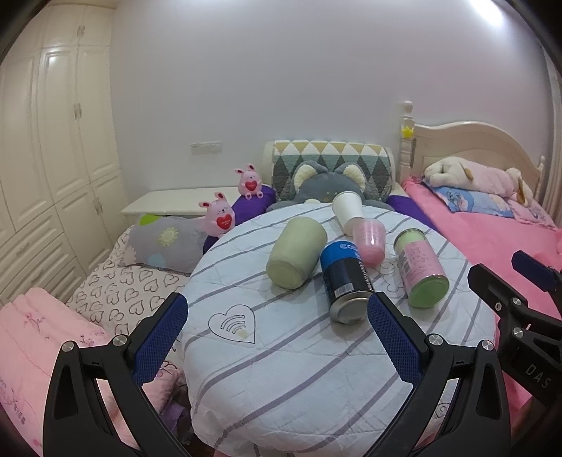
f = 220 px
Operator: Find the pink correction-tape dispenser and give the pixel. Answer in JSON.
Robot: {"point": null}
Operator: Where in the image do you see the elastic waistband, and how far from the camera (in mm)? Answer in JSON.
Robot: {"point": null, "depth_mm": null}
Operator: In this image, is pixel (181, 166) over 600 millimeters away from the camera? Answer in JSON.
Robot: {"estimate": true}
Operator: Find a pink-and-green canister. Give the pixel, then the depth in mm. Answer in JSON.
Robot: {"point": [420, 269], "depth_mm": 250}
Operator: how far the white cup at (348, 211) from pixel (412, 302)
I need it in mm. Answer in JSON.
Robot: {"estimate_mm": 235}
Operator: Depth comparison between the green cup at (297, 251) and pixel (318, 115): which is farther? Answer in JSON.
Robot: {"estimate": "pixel (318, 115)"}
